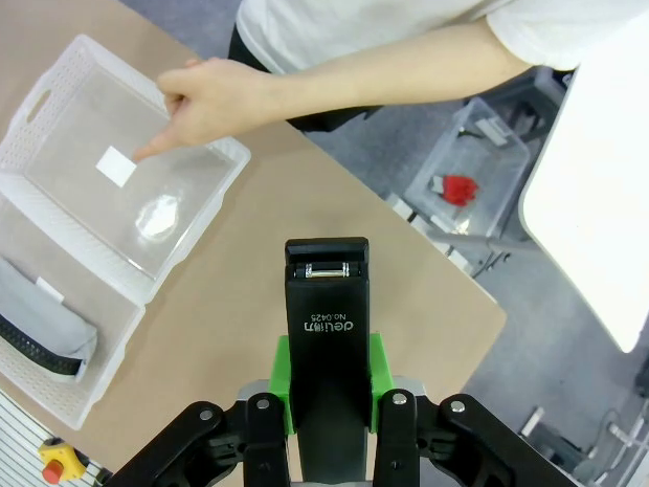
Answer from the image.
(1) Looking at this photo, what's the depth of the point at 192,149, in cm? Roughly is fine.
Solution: 47 centimeters or so.
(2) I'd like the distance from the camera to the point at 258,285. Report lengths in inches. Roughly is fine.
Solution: I'd estimate 20 inches.
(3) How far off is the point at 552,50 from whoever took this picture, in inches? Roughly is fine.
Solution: Around 11 inches.
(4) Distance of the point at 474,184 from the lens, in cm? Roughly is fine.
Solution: About 153 centimeters.
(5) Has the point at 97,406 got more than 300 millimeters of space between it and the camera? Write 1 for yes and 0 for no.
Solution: 1
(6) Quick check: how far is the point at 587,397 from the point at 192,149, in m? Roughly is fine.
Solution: approx 2.57 meters
